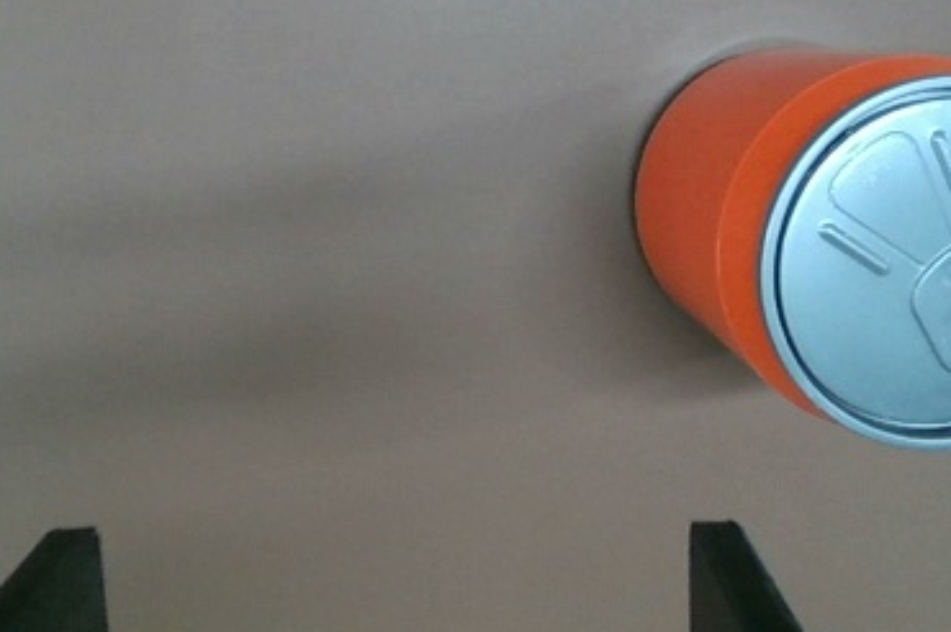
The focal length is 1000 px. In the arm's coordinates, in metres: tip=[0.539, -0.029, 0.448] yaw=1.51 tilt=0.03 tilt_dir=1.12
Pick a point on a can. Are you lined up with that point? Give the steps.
Can: pixel (895, 229)
Spot straight below the gripper: (418, 179)
Gap right in the picture ~ 0.208 m
Gap up in the picture ~ 0.001 m
Picture right, in the arm's axes = (cos(yaw), sin(yaw)) = (cos(1.51), sin(1.51)) = (0.061, 0.998)
Picture up, in the arm's axes = (-sin(yaw), cos(yaw)) = (-0.998, 0.061)
Move = gap right * picture right + gap up * picture up = 0.208 * (0.061, 0.998) + 0.001 * (-0.998, 0.061) = (0.012, 0.208) m
Target = tip + move = (0.539, -0.029) + (0.012, 0.208) = (0.551, 0.179) m
Distance to move = sqrt(0.012**2 + 0.208**2) = 0.208 m
Lined up (within 0.02 m)? 0.208 >= 0.02, so no
